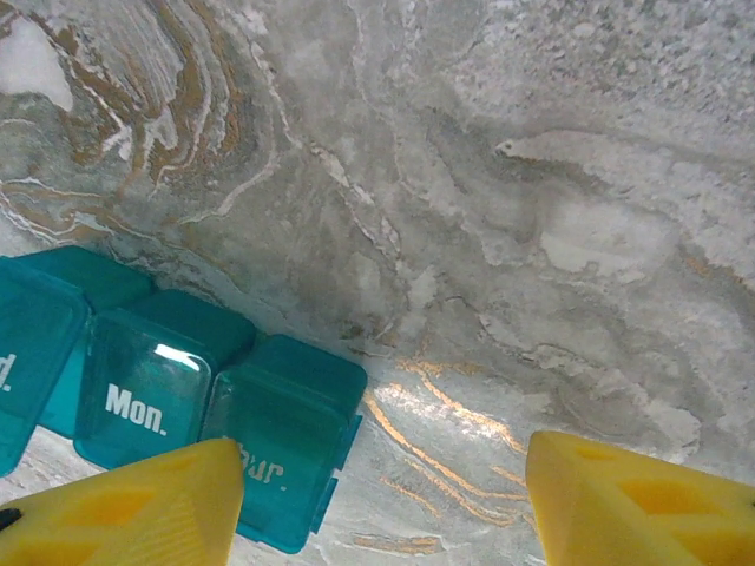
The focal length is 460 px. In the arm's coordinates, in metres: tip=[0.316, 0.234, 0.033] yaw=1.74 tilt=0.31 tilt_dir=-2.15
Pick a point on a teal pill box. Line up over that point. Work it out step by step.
Teal pill box: at (287, 403)
Spot straight below the gripper: (401, 413)
Error right in the image ≈ -0.018 m
Error up in the image ≈ 0.013 m
Image right, in the arm's axes = (cos(yaw), sin(yaw)) = (cos(1.74), sin(1.74)) = (-0.168, 0.986)
Image up, in the arm's axes = (-sin(yaw), cos(yaw)) = (-0.986, -0.168)
Move = error right × image right + error up × image up = -0.018 × (-0.168, 0.986) + 0.013 × (-0.986, -0.168) = (-0.010, -0.020) m
Goal = tip + move = (0.316, 0.234) + (-0.010, -0.020) = (0.306, 0.214) m
Length of the move = √((-0.010)² + (-0.020)²) = 0.022 m
Lined up already (within 0.02 m)? 0.022 ≥ 0.02, so no
